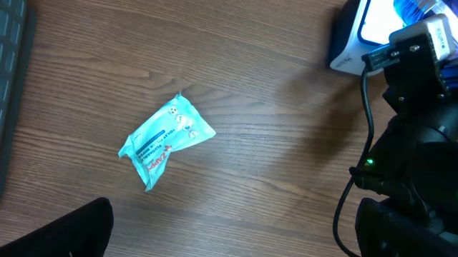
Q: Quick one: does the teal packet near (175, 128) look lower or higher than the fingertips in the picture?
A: higher
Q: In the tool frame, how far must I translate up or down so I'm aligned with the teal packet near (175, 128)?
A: down 7.2 centimeters
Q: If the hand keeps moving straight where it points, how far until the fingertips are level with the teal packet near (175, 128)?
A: approximately 22.4 centimeters
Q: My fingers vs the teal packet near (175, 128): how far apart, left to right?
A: left 7.6 centimeters
